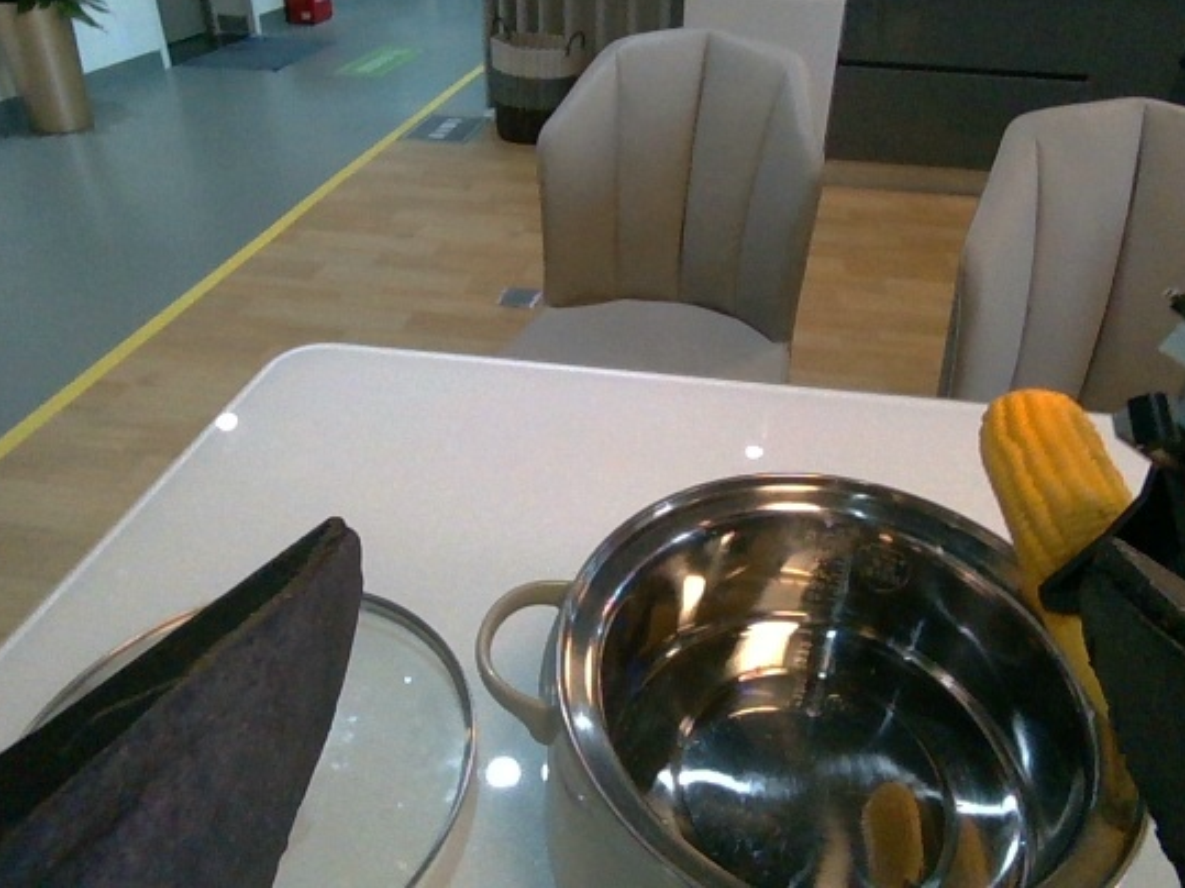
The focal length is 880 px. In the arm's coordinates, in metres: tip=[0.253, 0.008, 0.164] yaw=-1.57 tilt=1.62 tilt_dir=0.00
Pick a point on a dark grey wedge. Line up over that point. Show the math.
Dark grey wedge: pixel (159, 735)
Spot straight below the gripper: below the picture
Gap right in the picture ≈ -0.046 m
Gap up in the picture ≈ -0.034 m, after correcting for the viewing angle (in raw pixels, the point is above the landing spot)
Picture right, in the arm's axes = (cos(yaw), sin(yaw)) = (cos(-1.57), sin(-1.57)) = (0.001, -1.000)
Picture up, in the arm's axes = (-sin(yaw), cos(yaw)) = (1.000, 0.001)
Move = gap right × picture right + gap up × picture up = -0.046 × (0.001, -1.000) + (-0.034) × (1.000, 0.001) = (-0.034, 0.046) m
New position = tip + move = (0.253, 0.008) + (-0.034, 0.046) = (0.219, 0.054) m
Distance to move = √((-0.034)² + 0.046²) = 0.057 m
Lined up to begin with (within 0.02 m)? 0.057 ≥ 0.02, so no
